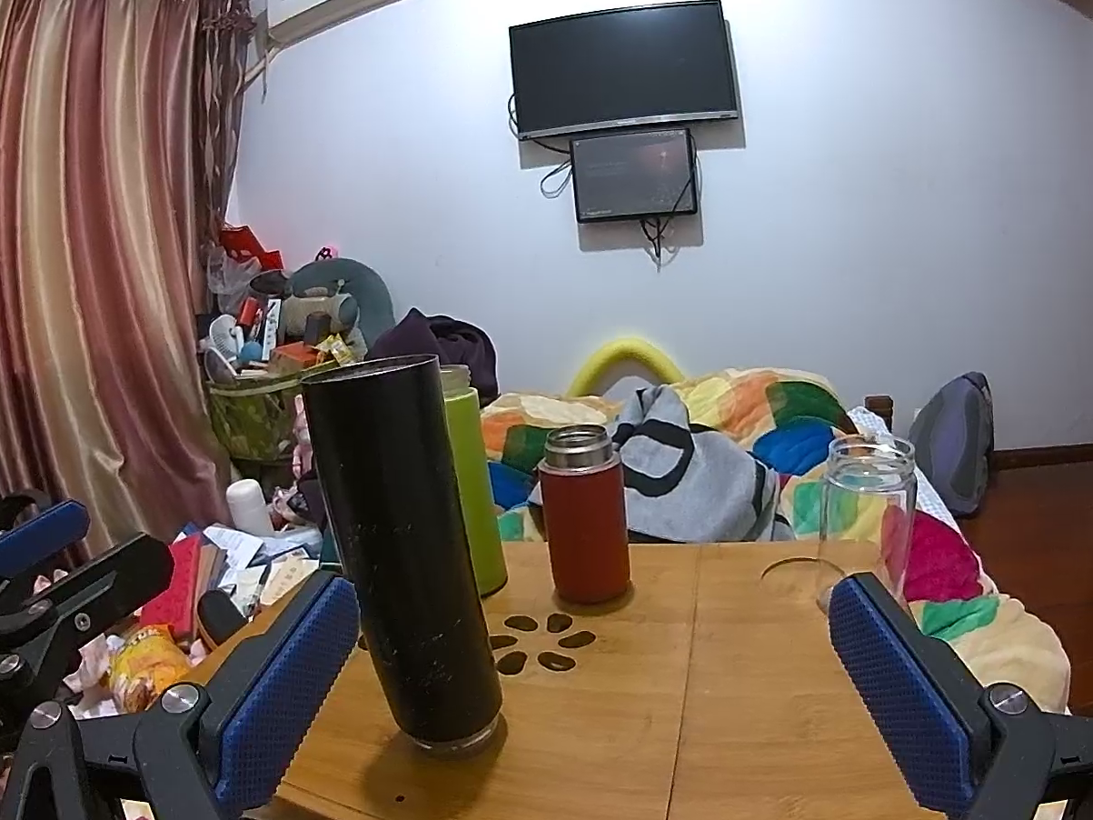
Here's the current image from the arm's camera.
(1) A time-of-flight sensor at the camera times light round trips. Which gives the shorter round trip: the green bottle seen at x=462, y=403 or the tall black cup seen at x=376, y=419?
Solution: the tall black cup
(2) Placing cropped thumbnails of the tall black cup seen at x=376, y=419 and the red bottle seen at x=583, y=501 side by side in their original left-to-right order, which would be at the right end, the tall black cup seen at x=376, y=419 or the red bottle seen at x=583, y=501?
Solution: the red bottle
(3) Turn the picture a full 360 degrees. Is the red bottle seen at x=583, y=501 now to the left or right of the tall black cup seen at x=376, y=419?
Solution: right
